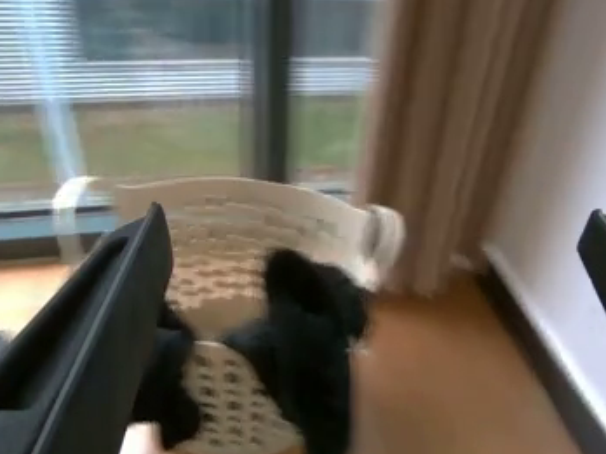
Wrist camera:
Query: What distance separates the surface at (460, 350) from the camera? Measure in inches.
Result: 46 inches
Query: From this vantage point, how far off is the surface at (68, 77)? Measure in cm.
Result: 114 centimeters
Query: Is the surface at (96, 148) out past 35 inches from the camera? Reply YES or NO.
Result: YES
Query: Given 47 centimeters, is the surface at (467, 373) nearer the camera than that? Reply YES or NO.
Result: NO
